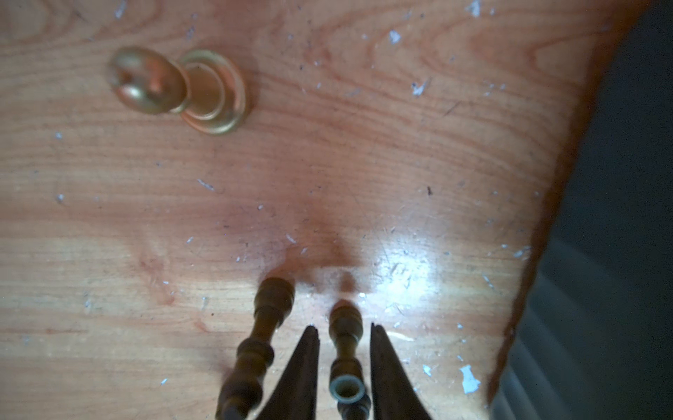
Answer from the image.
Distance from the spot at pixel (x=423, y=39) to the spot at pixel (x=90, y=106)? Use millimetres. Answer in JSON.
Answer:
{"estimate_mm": 121}
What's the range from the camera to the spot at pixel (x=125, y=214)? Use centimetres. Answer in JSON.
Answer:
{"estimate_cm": 10}
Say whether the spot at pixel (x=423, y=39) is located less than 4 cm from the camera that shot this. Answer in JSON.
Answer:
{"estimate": false}
